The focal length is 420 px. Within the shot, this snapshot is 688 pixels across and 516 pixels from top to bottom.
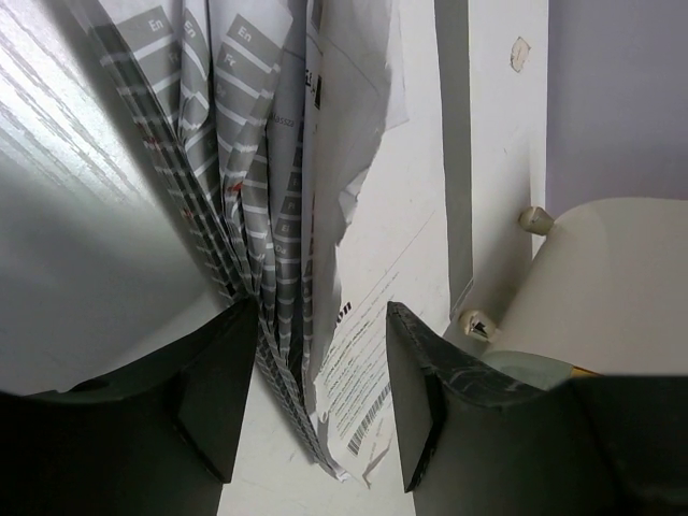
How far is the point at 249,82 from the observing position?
4.39 inches

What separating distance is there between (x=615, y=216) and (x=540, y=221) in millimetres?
62

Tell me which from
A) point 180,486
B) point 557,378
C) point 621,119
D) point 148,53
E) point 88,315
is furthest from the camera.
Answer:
point 621,119

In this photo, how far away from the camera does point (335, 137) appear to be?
0.431 feet

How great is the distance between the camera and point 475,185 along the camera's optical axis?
311mm

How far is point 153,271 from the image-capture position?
14.0 centimetres

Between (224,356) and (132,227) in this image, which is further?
(132,227)

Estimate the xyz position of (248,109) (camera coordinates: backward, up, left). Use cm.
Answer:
(-11.3, 4.1, 2.3)

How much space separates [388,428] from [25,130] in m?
0.28

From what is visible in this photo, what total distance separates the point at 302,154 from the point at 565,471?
0.11 m

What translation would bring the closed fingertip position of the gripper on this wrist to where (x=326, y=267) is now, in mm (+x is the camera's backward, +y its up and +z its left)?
(-13, 15, -2)

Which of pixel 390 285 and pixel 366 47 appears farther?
pixel 390 285

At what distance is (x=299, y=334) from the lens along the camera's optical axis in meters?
0.17

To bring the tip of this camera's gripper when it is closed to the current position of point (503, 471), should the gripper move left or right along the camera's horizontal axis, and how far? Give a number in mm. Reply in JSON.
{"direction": "right", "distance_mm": 26}

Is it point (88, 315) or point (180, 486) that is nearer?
point (180, 486)

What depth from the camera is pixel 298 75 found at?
121 mm

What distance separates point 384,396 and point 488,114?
0.673 ft

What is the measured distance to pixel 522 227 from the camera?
1.344 feet

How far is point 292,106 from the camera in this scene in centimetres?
12.3

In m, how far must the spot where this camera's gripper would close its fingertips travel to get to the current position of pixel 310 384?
0.06

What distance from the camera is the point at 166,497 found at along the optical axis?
0.07 metres

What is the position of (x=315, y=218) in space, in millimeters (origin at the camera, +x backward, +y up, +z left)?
(-148, 15, 7)

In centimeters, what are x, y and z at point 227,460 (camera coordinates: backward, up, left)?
(-11.0, -5.2, 2.8)

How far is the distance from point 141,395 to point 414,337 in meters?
0.06

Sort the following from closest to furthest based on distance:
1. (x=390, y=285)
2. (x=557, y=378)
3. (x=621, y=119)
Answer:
(x=390, y=285)
(x=557, y=378)
(x=621, y=119)

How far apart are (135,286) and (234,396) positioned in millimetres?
52

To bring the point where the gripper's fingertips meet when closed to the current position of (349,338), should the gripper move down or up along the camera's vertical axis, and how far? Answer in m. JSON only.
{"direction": "down", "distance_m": 0.022}
